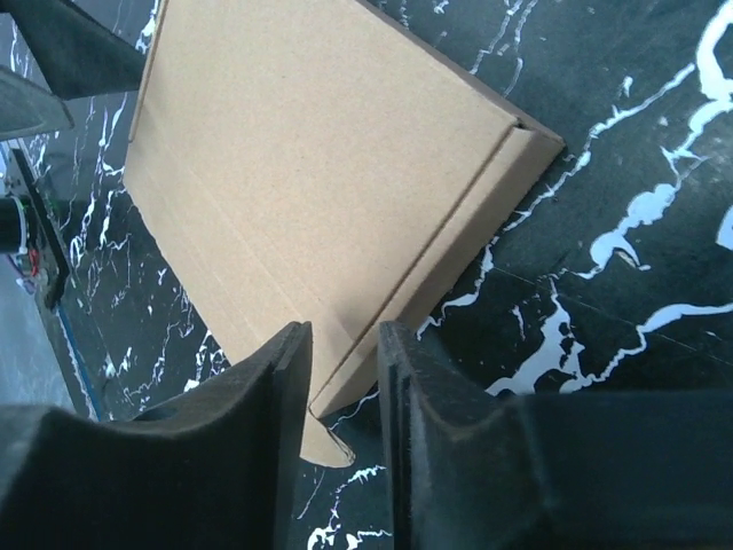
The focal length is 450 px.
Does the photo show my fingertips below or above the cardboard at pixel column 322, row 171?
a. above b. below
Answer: b. below
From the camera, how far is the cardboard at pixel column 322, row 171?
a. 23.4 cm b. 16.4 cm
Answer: b. 16.4 cm
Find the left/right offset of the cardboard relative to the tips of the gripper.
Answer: left: 0.7 cm
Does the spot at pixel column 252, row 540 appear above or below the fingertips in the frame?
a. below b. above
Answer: a. below
